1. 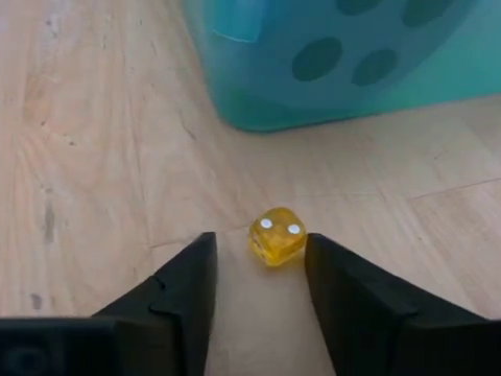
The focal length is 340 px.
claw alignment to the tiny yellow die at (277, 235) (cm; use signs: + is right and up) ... [0.6, 0.4]
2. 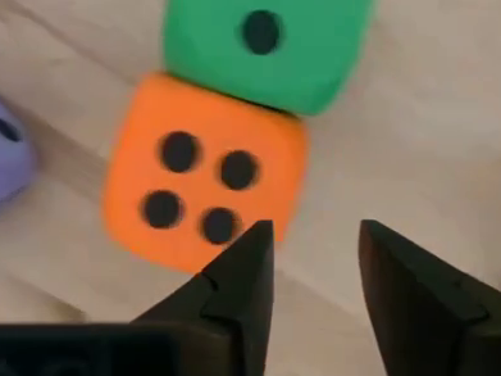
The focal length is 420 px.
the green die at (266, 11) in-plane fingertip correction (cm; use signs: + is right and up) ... [-1.4, 5.6]
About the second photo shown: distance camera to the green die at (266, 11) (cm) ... 15.1
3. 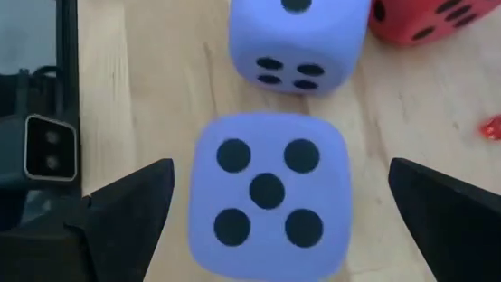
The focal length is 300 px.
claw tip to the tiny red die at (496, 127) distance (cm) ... 18.3
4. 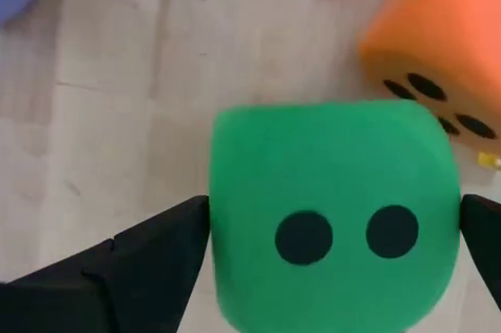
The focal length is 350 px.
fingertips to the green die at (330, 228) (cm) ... 1.9
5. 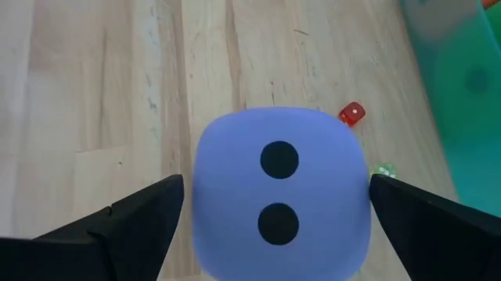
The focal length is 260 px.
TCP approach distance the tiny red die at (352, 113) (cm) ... 8.7
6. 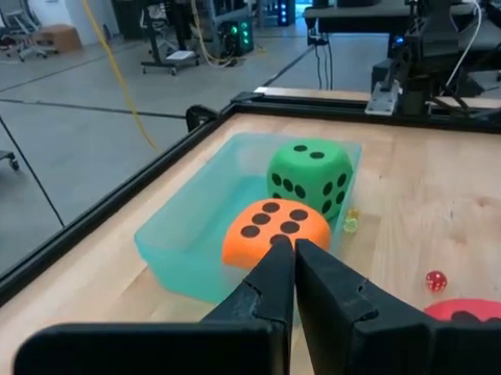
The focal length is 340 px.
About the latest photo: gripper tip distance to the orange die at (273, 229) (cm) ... 18.8
